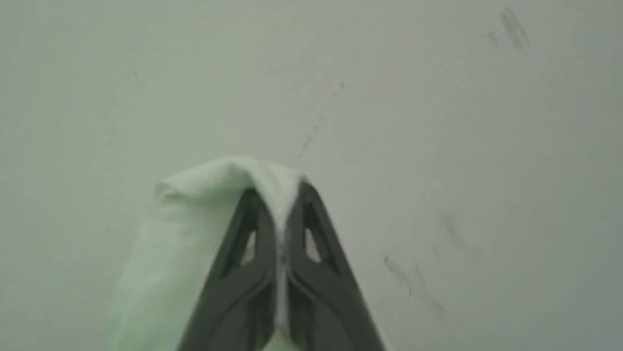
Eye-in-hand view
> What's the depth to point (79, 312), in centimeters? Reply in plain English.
The distance between the lens and point (79, 312) is 19.0 cm.
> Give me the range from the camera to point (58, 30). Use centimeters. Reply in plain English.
The z-distance from the camera to point (58, 30) is 16.9 cm.
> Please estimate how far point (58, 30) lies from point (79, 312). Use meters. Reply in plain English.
Point (79, 312) lies at a distance from point (58, 30) of about 0.102 m.
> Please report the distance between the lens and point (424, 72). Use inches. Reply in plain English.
The z-distance from the camera to point (424, 72) is 7.0 in.
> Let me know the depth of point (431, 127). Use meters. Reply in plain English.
The camera is separated from point (431, 127) by 0.182 m.
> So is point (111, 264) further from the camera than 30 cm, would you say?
Nope
